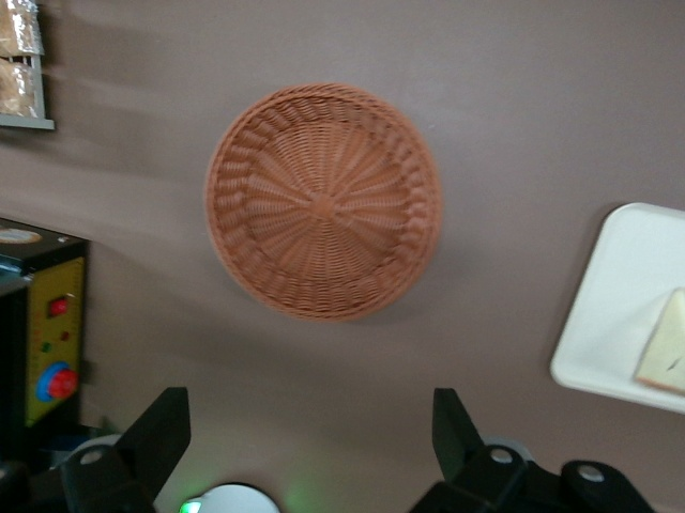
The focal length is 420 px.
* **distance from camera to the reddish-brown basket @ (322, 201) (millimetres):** 549
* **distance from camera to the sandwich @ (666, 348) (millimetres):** 565
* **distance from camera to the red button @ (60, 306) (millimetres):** 580
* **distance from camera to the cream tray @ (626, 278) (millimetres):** 547
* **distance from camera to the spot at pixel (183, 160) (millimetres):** 567
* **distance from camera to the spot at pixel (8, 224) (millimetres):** 593
